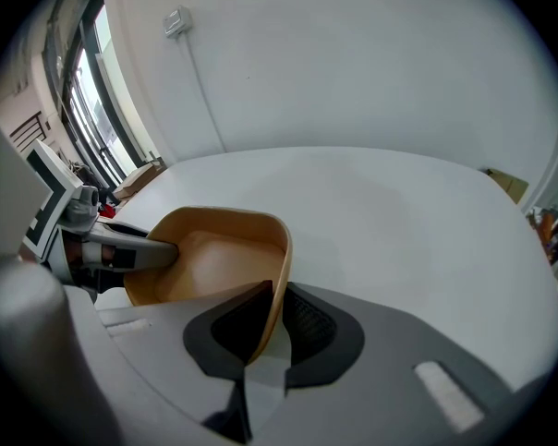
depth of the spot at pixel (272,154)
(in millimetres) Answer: The spot at pixel (272,154) sits 336 mm from the camera.
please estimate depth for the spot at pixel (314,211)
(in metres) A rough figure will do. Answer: The spot at pixel (314,211) appears at a camera distance of 0.19 m.
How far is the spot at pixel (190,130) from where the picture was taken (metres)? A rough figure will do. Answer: The range from the camera to the spot at pixel (190,130) is 0.42 m.
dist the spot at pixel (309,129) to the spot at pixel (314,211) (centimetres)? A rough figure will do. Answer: From the spot at pixel (309,129) to the spot at pixel (314,211) it is 30 cm.
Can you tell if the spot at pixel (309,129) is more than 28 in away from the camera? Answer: No
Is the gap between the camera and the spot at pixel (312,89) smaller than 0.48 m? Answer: Yes
